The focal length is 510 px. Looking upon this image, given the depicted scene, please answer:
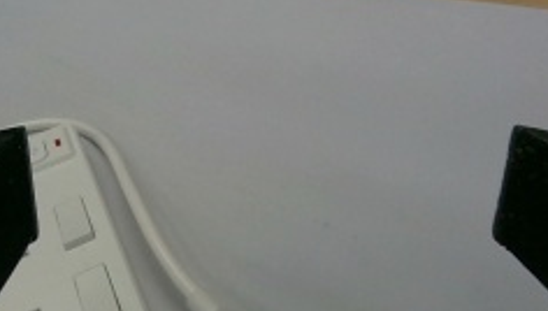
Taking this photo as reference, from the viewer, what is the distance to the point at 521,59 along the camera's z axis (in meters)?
0.33

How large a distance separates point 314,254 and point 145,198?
94 millimetres

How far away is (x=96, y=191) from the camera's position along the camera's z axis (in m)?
0.24

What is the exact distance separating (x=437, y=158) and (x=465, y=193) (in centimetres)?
2.5

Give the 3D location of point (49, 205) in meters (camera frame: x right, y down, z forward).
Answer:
(-0.108, 0.024, 0.235)

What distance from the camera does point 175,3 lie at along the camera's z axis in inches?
16.61

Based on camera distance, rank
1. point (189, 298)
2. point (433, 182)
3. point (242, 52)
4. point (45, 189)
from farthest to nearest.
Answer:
point (242, 52) > point (433, 182) > point (45, 189) > point (189, 298)

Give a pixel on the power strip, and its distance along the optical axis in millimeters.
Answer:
(75,295), 201 millimeters

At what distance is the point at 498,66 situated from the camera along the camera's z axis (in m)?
0.33

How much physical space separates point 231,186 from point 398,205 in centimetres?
8.4

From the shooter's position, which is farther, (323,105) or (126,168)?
(323,105)

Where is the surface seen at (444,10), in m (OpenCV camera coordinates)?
(0.125, -0.108, 0.381)

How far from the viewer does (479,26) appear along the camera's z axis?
36.1cm

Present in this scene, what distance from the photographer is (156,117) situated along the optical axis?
0.32 meters

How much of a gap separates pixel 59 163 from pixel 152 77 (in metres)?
0.11

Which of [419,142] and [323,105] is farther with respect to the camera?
[323,105]

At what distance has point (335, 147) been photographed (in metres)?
0.29

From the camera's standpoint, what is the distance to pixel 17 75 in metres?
0.36
